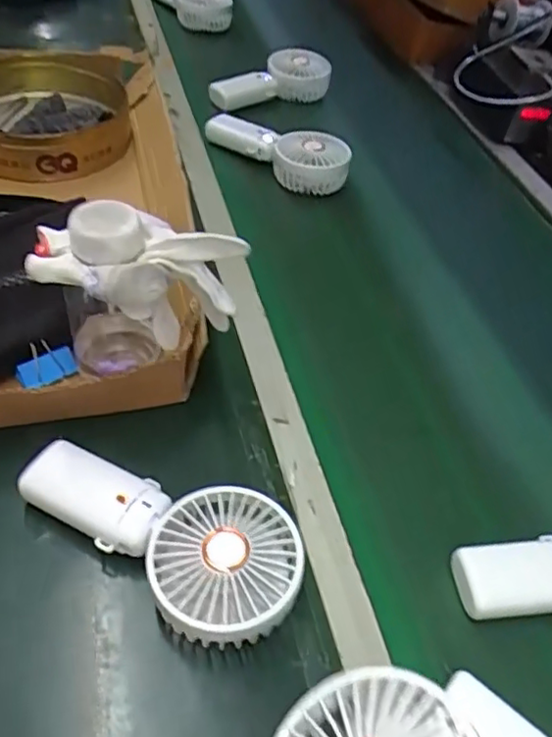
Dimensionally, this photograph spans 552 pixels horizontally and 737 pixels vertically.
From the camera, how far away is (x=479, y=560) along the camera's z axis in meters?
0.404

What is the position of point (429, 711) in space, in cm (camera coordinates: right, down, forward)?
(6.0, 13.3, 23.9)

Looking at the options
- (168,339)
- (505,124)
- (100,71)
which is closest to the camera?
(168,339)

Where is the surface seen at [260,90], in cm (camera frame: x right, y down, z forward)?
(-2.1, -37.9, 83.5)

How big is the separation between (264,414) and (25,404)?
17.1cm

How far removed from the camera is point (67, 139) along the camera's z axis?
581 mm

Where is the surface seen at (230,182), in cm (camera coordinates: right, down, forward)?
(-5.5, -22.6, 74.5)

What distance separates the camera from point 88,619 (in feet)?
1.180

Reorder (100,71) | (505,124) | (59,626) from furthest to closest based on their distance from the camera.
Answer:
(505,124), (100,71), (59,626)

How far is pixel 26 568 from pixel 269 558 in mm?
149

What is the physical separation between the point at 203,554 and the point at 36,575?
107mm

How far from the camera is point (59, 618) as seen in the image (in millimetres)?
358

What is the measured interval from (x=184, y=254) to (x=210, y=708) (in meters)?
0.262

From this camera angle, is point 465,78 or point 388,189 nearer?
point 388,189

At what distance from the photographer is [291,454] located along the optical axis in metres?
0.461

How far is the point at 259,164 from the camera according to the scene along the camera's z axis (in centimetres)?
73.1

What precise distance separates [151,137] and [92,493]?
493 mm

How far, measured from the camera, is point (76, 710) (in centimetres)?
32.8

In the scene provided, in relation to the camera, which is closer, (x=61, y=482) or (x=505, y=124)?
(x=61, y=482)

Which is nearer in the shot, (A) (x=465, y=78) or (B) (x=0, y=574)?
(B) (x=0, y=574)

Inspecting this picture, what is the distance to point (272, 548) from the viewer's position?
36.1 cm

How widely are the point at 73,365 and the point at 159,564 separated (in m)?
0.187

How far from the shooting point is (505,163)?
2.759ft
